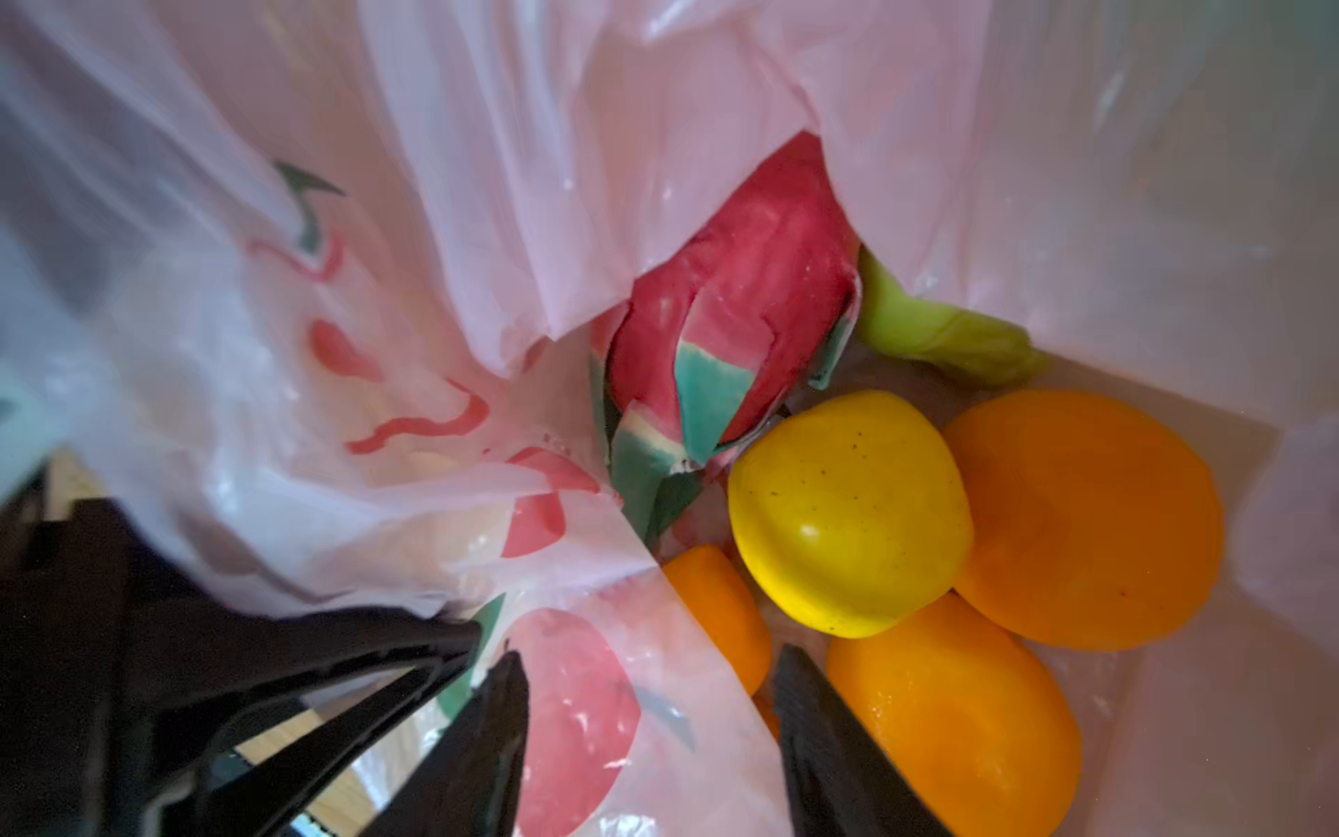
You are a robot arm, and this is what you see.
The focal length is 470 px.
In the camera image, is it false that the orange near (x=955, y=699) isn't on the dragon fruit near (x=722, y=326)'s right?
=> yes
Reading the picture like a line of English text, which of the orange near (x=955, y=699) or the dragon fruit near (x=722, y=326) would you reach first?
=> the dragon fruit
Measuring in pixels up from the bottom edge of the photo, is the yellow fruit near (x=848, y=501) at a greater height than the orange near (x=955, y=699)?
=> yes
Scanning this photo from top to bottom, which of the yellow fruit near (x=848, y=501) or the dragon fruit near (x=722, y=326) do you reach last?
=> the yellow fruit
